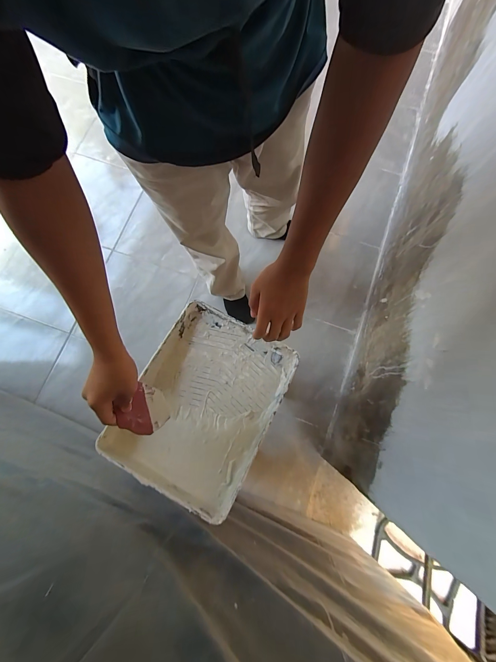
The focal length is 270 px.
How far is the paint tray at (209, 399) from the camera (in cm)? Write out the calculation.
Endpoints: (250, 327), (154, 489)
True size ≈ 38.0 cm
Size in the image = √((250 − 154)² + (489 − 327)²) = 188 px
Depth = focal length × true size / size in the image = 270 × 38.0 / 188 = 54.6 cm
